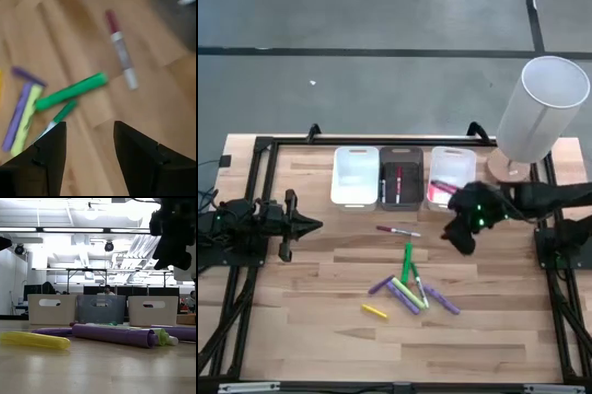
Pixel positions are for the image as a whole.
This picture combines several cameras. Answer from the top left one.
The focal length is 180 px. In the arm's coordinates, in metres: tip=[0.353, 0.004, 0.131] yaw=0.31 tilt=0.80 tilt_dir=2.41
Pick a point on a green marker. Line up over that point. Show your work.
Green marker: pixel (71, 91)
Going straight down, the gripper lands at: (132, 141)
Gap right in the image ~ -0.079 m
Gap up in the image ~ 0.075 m
Image right, in the arm's axes = (cos(yaw), sin(yaw)) = (cos(0.31), sin(0.31)) = (0.952, 0.305)
Image up, in the arm's axes = (-sin(yaw), cos(yaw)) = (-0.305, 0.952)
Move = gap right * image right + gap up * image up = -0.079 * (0.952, 0.305) + 0.075 * (-0.305, 0.952) = (-0.098, 0.047) m
New position = tip + move = (0.353, 0.004) + (-0.098, 0.047) = (0.255, 0.051) m
Length of the move = sqrt((-0.098)**2 + 0.047**2) = 0.109 m
Lined up already (within 0.02 m)? 0.109 >= 0.02, so no
